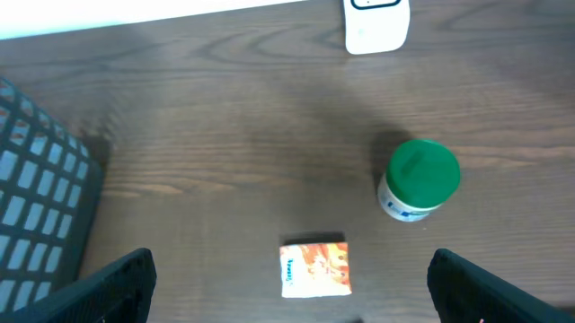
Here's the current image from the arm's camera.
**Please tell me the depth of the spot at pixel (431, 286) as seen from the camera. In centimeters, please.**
approx. 9.5 cm

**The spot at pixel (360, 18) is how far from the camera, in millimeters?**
approx. 399 mm

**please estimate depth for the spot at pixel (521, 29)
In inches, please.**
approx. 17.5 in

